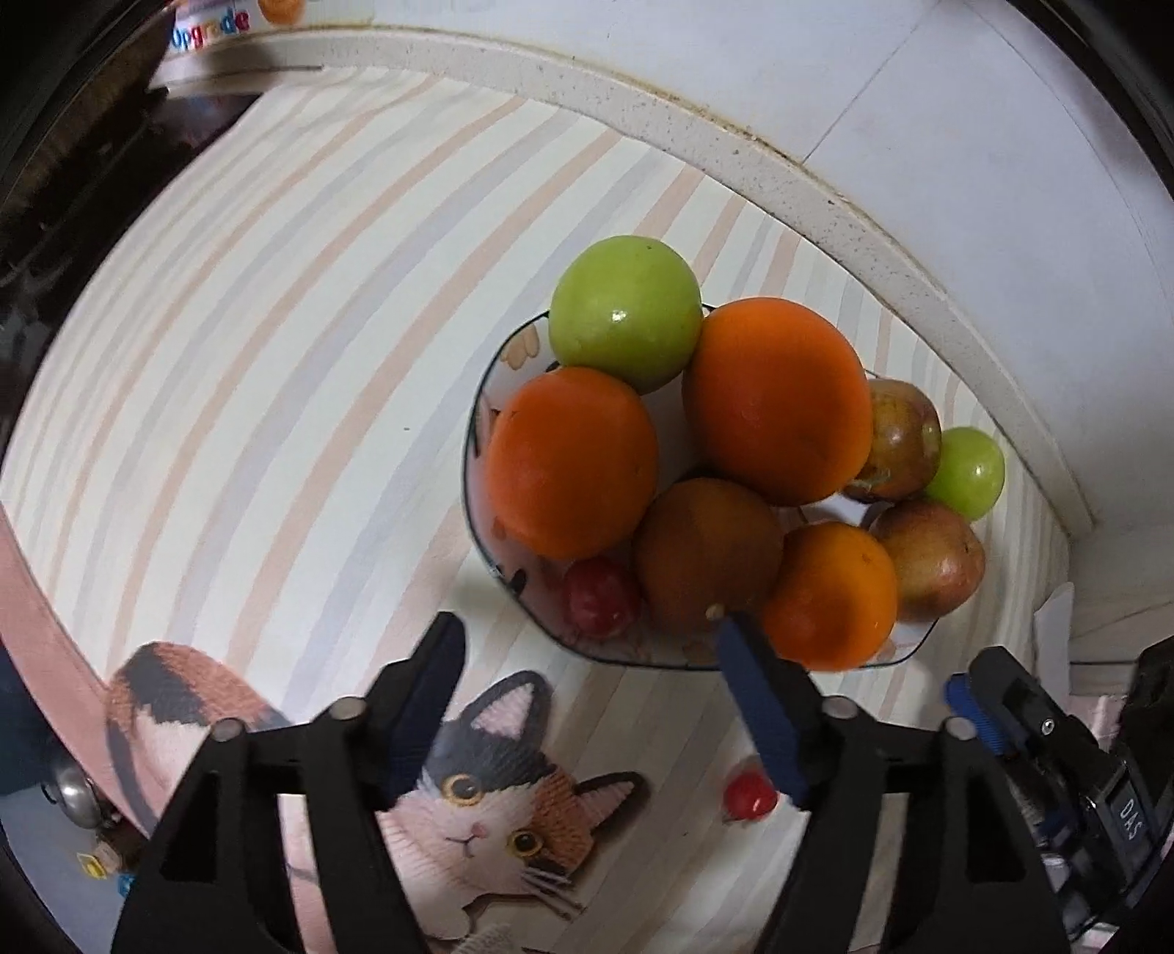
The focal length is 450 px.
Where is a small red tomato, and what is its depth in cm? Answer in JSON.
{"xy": [600, 596], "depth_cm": 14.7}
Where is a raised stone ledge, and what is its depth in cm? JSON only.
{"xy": [734, 158], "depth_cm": 23.0}
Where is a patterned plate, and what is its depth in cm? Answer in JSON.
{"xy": [481, 412], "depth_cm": 16.0}
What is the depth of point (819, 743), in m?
0.067
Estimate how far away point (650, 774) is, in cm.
17.5
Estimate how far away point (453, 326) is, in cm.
19.3
